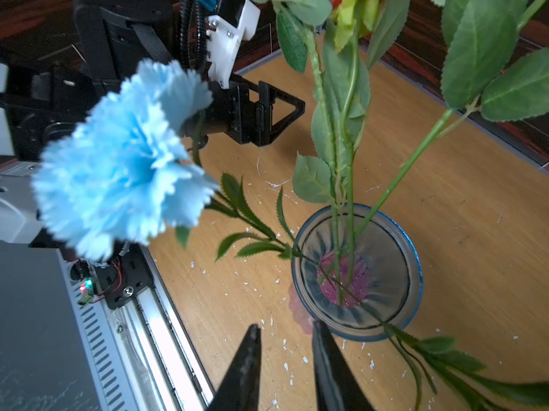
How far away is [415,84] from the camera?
1.913 feet

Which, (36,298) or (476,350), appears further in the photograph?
(36,298)

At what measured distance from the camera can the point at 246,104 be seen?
0.890 ft

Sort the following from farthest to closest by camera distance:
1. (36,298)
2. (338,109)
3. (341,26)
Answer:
(36,298)
(338,109)
(341,26)

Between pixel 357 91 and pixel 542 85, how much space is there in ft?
0.299

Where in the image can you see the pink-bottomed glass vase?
(393,256)

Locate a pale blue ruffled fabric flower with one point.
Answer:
(122, 157)

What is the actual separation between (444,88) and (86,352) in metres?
0.525

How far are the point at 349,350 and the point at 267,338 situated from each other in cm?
12.3

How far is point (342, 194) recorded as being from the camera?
0.191 meters

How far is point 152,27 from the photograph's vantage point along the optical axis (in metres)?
0.182

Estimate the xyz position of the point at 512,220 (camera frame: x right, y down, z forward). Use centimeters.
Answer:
(44.0, 2.6, 41.3)

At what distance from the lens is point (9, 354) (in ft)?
1.179

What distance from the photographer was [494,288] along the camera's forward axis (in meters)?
0.366

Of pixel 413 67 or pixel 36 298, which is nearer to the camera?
pixel 36 298

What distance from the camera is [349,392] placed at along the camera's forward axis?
0.198 feet

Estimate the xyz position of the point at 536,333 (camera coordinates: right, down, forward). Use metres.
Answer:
(0.393, 0.179, 0.336)

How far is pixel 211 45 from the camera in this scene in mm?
234
